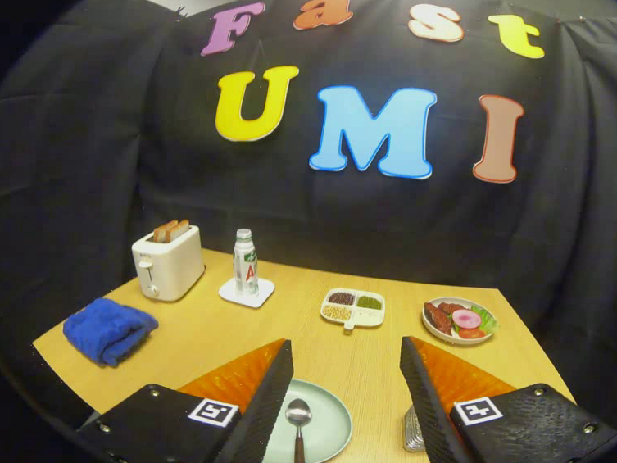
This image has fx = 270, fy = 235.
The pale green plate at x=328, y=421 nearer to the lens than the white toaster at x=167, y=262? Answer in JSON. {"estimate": true}
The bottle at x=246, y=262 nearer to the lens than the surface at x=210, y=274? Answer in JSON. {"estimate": true}
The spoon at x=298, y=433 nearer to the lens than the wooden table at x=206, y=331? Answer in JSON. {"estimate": true}
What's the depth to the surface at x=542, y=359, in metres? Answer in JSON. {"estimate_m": 0.354}
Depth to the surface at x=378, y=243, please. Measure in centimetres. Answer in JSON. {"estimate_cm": 79.0}
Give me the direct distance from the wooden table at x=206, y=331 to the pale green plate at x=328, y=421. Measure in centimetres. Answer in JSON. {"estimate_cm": 35.4}
